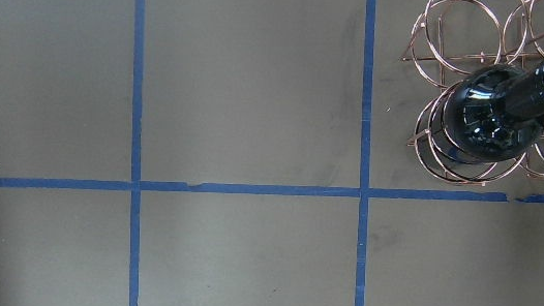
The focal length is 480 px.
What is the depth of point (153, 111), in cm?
50.8
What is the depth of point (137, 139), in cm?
51.0
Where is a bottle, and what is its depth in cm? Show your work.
Location: (494, 116)
Edge pixels: (478, 71), (541, 134)
Size in the image = √((541 − 478)² + (134 − 71)²) = 89 px
Physical size ≈ 6.4 cm
Depth = focal length × physical size ÷ size in the image = 480 × 6.4 ÷ 89 = 34.5 cm
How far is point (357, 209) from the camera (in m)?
0.515
